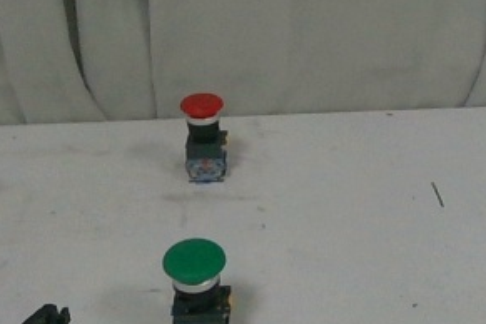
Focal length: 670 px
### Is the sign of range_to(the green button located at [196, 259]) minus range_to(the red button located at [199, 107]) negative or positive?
Negative

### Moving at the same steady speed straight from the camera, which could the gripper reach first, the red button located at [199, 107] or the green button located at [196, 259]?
The green button

